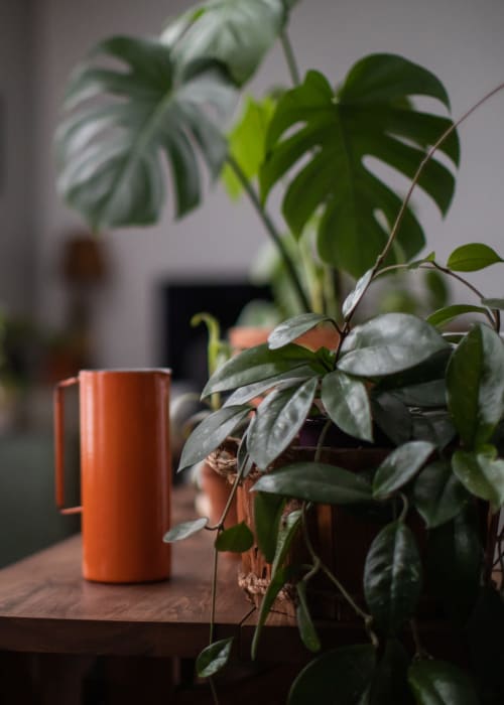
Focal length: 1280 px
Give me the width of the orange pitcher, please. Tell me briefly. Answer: Close to 0.11 m.
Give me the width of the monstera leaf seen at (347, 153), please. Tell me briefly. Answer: Close to 0.25 m.
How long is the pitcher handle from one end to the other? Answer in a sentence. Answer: My estimate is 0.14 m.
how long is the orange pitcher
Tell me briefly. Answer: Best guess, 0.21 m.
